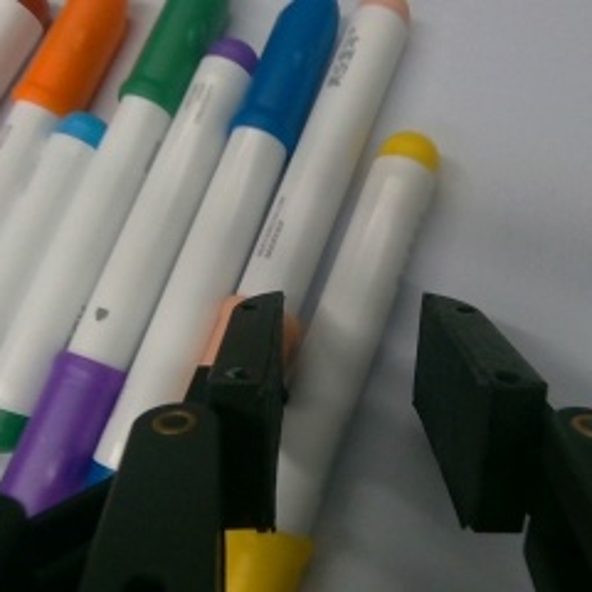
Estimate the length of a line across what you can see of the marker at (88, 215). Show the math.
Actual span ~ 1.3 cm
Endpoints: (70, 207), (119, 231)
Apparent span = sqrt((119 - 70)**2 + (231 - 207)**2) = 55 px
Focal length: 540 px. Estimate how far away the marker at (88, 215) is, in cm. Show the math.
Distance from the camera = focal length * actual span / apparent span = 540 * 1.3 / 55 = 12.8 cm
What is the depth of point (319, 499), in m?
0.111
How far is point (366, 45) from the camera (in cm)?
13.1
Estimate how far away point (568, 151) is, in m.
0.129
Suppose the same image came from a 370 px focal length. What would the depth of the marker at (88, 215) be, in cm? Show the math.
Distance from the camera = focal length * actual span / apparent span = 370 * 1.3 / 55 = 8.7 cm
